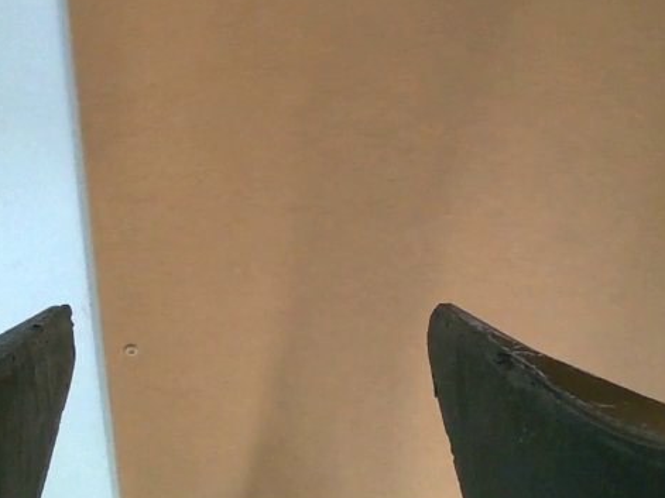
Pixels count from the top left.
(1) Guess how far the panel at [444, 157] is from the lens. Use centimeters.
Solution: 24.3
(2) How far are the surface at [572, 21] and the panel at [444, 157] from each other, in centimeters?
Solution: 6.5
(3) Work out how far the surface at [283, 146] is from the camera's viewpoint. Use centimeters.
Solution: 23.2
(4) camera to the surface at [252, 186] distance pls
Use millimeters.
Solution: 236
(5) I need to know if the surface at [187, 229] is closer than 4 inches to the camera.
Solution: No
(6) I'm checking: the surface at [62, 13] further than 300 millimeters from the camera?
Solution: No
